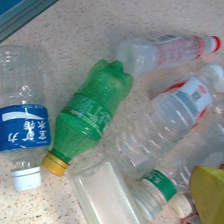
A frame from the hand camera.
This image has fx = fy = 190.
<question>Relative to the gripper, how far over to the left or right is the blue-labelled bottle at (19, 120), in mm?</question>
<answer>77 mm left.</answer>
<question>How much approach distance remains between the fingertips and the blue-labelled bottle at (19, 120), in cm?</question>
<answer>10.1 cm.</answer>
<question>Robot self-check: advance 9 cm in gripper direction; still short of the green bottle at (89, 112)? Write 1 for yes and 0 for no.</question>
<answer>1</answer>
